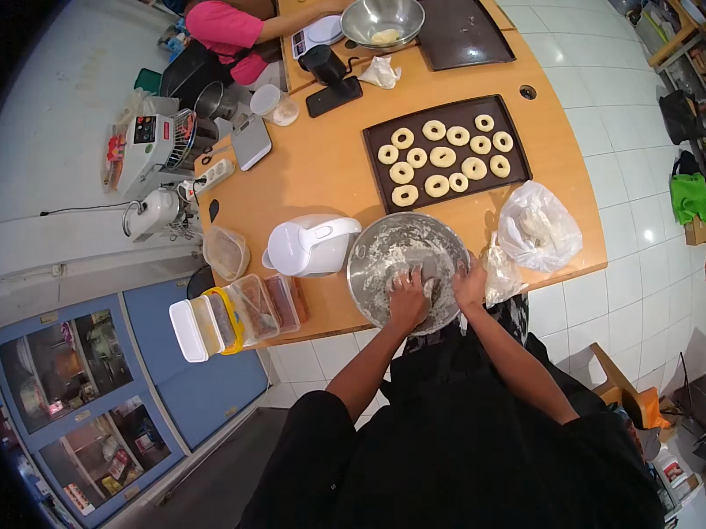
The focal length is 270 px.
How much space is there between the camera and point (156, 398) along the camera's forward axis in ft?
2.897

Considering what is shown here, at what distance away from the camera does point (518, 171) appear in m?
0.525

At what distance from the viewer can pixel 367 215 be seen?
676 millimetres

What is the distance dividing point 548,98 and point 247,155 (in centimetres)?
88.2

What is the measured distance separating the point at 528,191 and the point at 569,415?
0.488m

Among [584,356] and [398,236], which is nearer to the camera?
[398,236]

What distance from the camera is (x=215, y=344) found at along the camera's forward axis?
614 mm

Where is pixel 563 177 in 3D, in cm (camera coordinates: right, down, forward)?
(49.5, -21.8, 48.3)

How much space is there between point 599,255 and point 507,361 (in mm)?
430

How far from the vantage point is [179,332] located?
1.881 ft

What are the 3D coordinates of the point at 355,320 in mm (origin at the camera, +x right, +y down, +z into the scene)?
(6, 154, 741)

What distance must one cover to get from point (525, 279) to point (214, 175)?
0.977 m

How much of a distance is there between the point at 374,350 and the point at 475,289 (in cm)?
22.6

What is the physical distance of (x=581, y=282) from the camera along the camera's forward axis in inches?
41.07

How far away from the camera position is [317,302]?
0.755m

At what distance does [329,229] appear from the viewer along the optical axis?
0.494 metres

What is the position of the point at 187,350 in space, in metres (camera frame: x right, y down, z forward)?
(-0.424, 0.207, 0.567)

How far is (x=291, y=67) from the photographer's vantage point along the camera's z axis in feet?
2.233

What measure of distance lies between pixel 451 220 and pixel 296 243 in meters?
0.357
